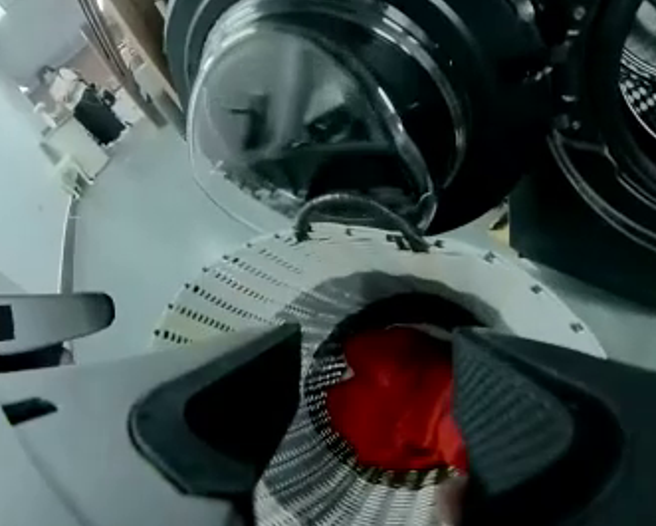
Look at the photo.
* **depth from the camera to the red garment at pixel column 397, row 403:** 16.9 inches
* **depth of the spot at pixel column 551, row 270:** 21.0 inches
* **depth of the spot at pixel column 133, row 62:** 45.5 inches
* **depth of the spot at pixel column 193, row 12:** 8.9 inches
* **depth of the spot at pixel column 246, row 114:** 9.9 inches
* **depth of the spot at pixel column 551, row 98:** 8.3 inches
